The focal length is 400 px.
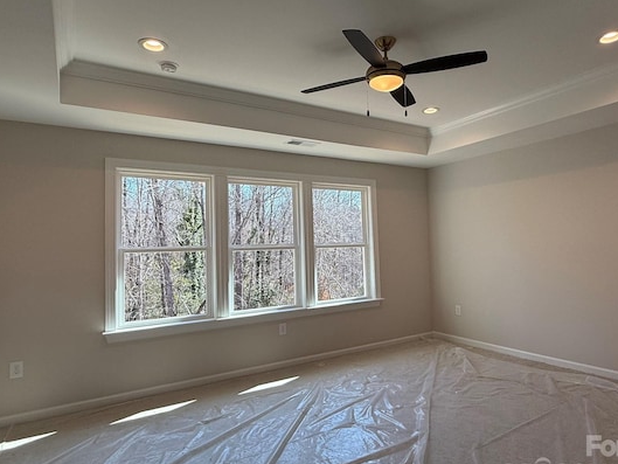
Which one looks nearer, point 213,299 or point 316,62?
point 316,62

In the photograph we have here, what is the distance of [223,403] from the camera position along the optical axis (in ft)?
11.2

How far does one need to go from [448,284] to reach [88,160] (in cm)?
440

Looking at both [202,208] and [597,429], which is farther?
[202,208]

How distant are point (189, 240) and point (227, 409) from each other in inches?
65.2

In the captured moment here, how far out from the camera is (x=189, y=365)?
395 centimetres

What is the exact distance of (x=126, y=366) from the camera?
145 inches

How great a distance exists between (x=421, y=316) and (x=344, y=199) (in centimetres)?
198

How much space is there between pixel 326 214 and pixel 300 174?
24.5 inches

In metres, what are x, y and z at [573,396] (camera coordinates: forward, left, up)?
(3.19, -2.17, -1.35)

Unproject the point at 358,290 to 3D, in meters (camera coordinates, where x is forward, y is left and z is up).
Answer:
(5.18, -0.64, -0.76)

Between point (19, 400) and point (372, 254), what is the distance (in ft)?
12.4

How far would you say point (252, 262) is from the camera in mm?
4429

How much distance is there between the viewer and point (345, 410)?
3167mm

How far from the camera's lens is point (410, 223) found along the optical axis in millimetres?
5493

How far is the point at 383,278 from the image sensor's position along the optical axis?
17.2 feet

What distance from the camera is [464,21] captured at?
2405mm

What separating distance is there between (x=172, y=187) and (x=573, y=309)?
4.22 m

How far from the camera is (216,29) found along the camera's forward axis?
2.54 meters

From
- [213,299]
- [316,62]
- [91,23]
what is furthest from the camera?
[213,299]

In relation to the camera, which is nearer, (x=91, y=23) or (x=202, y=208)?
(x=91, y=23)

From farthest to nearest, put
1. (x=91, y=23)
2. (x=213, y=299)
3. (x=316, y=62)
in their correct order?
(x=213, y=299), (x=316, y=62), (x=91, y=23)

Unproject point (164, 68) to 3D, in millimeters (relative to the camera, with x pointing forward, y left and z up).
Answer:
(3069, 1089, 1238)
